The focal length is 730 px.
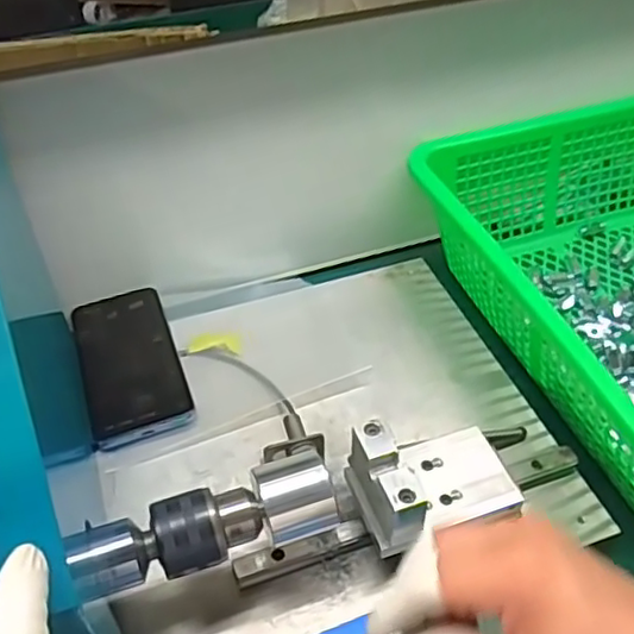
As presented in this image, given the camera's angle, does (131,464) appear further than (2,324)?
Yes

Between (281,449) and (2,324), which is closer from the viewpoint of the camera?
(2,324)

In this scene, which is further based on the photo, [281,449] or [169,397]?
[169,397]

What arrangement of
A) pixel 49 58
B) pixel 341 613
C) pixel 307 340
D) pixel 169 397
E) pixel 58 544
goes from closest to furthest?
pixel 58 544 → pixel 341 613 → pixel 169 397 → pixel 307 340 → pixel 49 58

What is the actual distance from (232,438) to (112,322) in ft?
0.482

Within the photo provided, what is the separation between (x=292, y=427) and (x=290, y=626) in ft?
0.402

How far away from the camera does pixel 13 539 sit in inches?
11.36

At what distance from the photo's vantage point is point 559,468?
0.478m

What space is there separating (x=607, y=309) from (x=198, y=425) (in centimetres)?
35.8

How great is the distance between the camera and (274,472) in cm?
38.9

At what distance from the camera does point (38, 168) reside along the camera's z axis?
65.2 centimetres

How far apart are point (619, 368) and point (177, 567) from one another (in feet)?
1.133

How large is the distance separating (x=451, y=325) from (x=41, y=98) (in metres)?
0.407

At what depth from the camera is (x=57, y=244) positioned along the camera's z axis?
2.176ft

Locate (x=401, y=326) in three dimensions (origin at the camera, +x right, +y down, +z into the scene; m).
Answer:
(0.069, 0.008, 0.598)

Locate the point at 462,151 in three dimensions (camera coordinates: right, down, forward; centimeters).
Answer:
(12.6, -14.4, 63.7)

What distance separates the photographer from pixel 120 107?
68.5cm

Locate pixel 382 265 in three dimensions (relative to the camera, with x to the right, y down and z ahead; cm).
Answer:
(5.9, -4.6, 65.5)

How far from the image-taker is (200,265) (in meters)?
0.672

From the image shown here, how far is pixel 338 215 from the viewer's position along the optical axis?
2.428 ft

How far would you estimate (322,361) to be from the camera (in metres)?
0.558

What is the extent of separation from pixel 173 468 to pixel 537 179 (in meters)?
0.423

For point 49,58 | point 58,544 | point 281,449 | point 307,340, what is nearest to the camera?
point 58,544
